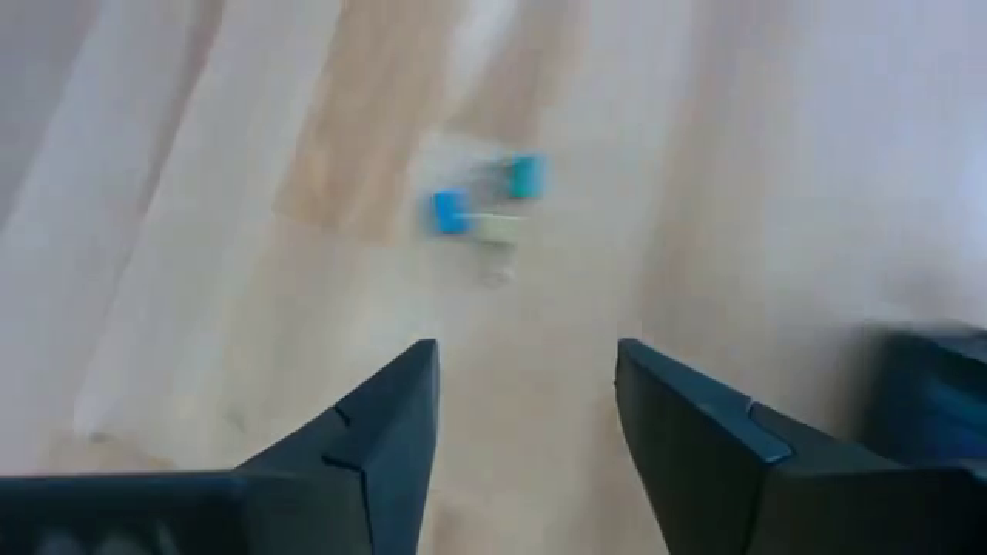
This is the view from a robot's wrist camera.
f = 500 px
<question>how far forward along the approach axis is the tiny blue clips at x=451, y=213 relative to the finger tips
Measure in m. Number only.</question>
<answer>0.094</answer>
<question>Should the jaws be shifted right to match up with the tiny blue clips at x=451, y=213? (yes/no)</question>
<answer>no</answer>
